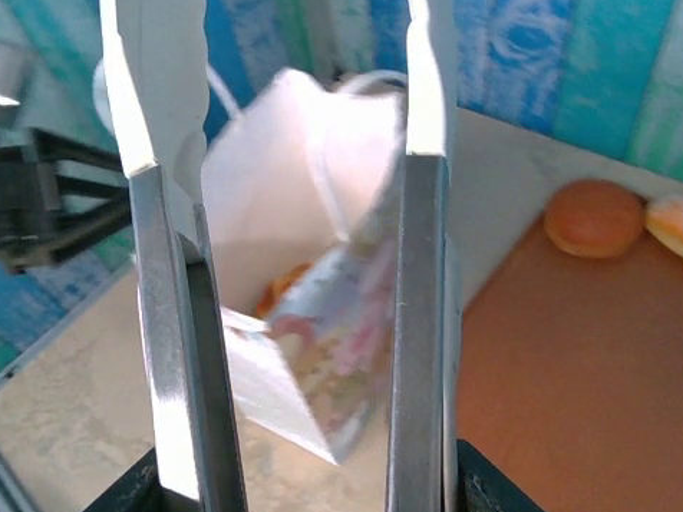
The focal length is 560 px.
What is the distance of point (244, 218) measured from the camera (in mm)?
470

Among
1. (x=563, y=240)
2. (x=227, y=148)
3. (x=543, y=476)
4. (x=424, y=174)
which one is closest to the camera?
(x=424, y=174)

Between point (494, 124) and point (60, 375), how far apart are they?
62.9 cm

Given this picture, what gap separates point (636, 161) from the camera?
69.4 cm

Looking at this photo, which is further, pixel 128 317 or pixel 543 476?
pixel 128 317

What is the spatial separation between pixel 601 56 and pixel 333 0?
1.271ft

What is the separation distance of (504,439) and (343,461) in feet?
0.481

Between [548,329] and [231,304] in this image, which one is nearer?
[231,304]

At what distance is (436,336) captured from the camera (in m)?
0.083

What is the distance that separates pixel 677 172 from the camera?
66.7 centimetres

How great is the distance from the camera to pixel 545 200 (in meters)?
0.669

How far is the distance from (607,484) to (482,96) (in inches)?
20.08

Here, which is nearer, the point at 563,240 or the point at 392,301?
the point at 392,301

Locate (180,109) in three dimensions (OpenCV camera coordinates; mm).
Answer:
(-33, -30, 115)

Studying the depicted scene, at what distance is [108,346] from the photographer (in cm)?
64.8

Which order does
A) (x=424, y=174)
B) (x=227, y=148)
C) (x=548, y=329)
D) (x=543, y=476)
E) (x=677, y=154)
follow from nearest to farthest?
(x=424, y=174), (x=227, y=148), (x=543, y=476), (x=548, y=329), (x=677, y=154)

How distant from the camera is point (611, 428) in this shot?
497mm

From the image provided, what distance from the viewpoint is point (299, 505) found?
0.502 m

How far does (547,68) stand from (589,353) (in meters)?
0.347

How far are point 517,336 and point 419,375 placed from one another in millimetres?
513

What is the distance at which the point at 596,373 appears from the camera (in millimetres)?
528

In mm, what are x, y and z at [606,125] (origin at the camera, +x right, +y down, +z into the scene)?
(311, -153, 688)

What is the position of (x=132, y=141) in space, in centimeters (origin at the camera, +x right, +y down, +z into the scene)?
(-3.7, -2.0, 9.9)
